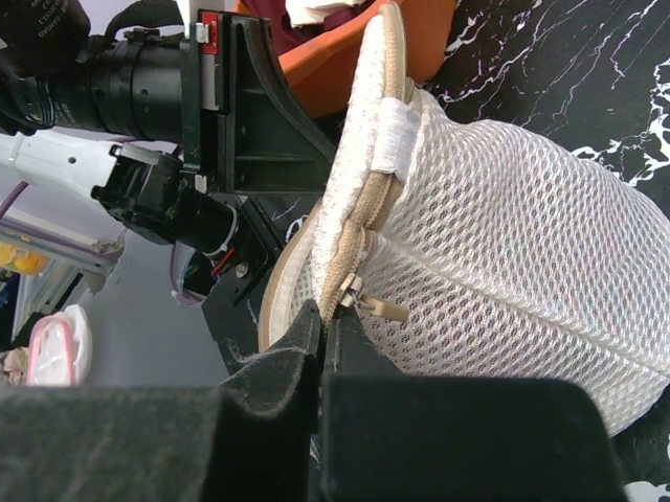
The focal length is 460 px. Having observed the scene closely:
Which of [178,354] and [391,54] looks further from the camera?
[178,354]

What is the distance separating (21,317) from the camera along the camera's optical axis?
0.948 metres

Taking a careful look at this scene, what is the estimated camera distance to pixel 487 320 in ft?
0.504

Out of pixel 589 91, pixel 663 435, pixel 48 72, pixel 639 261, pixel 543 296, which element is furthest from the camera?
pixel 589 91

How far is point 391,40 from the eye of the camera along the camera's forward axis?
0.472ft

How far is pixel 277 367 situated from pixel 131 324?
2.078ft

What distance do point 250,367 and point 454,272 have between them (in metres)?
0.083

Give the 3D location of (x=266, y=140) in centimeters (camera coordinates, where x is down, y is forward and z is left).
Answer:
(-6.7, 27.9, 4.2)

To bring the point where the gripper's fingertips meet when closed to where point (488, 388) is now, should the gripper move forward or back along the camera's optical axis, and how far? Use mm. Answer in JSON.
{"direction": "back", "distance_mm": 116}

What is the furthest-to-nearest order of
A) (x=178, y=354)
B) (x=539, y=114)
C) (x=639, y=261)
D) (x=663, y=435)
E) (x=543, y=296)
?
(x=178, y=354) → (x=539, y=114) → (x=663, y=435) → (x=639, y=261) → (x=543, y=296)

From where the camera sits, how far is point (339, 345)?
3.88 inches

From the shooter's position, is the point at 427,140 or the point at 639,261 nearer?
the point at 427,140

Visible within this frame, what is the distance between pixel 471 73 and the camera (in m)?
0.388

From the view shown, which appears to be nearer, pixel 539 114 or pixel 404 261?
pixel 404 261

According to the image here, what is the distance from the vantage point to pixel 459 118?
1.236 ft

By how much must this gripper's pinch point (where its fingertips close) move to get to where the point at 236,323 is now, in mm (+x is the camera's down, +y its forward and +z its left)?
(57, 328, 101)

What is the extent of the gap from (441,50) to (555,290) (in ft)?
1.006

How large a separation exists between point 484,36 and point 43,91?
0.340 meters

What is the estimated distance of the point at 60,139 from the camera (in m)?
0.450

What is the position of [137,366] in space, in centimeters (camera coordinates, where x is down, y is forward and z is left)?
(14.9, 59.0, 25.3)

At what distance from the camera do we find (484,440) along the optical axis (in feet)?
0.100

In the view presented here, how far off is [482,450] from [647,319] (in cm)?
19.3

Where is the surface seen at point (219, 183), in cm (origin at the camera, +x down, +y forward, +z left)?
(-4.1, 28.1, 7.1)

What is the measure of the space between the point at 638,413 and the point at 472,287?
109 millimetres

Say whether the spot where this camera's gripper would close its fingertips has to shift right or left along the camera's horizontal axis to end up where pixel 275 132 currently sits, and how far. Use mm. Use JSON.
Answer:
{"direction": "left", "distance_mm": 34}

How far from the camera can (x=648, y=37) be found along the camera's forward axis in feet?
0.953

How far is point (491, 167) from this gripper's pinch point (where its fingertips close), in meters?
0.074
